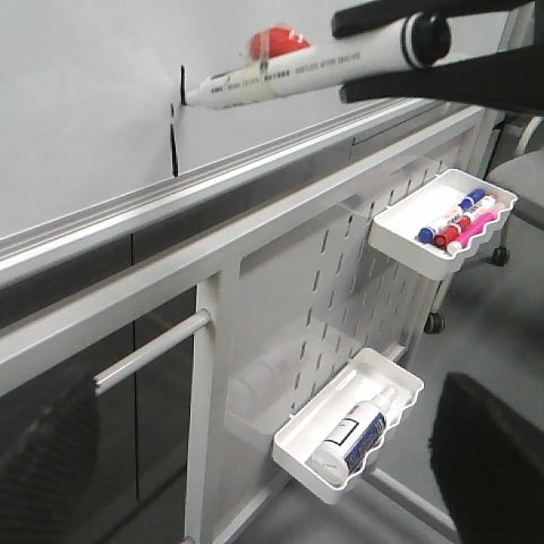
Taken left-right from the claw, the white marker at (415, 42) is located 5cm to the right.
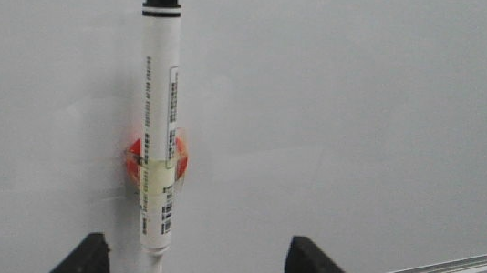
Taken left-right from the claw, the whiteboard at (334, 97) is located 7cm to the right.
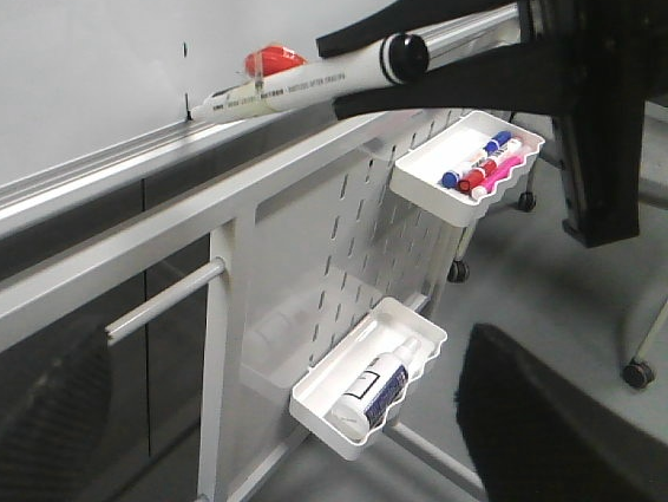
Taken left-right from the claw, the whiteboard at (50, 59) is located 9cm to the left.
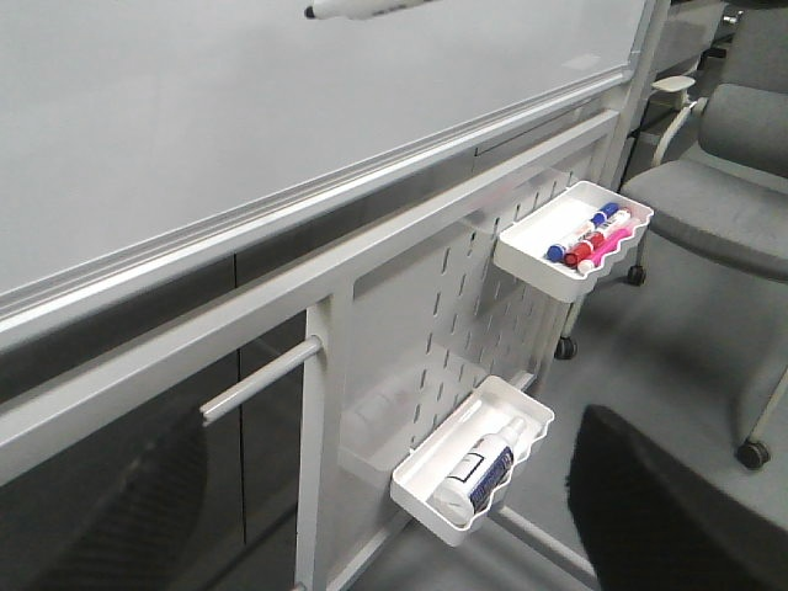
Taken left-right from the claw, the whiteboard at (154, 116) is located 8cm to the left.
